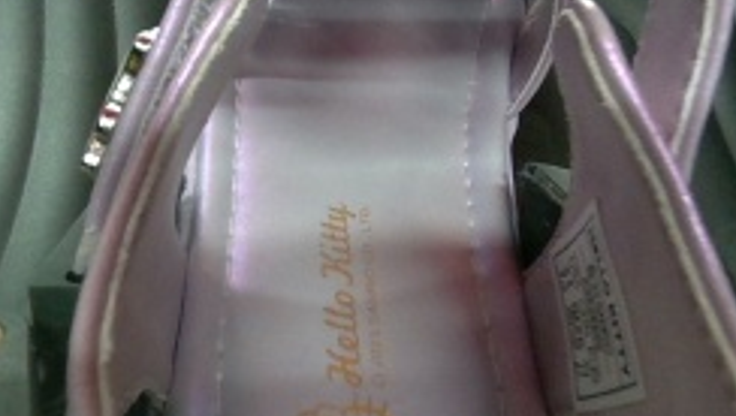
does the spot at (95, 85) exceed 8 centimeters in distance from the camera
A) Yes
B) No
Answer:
A
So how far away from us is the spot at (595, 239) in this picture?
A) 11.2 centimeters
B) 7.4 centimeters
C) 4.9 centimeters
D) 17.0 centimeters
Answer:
B
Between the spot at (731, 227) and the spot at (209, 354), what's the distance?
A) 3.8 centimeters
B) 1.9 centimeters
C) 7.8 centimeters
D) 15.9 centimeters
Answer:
D
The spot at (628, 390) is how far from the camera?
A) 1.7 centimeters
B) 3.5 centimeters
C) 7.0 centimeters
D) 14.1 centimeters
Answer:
C
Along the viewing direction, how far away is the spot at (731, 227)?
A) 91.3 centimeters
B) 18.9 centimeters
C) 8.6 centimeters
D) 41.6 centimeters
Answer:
B
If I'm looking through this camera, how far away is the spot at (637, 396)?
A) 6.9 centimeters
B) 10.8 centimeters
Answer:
A
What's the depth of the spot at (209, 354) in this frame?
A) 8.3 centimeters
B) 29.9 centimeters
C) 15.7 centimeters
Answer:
A
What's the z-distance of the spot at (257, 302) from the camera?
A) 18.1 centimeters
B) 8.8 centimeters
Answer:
B
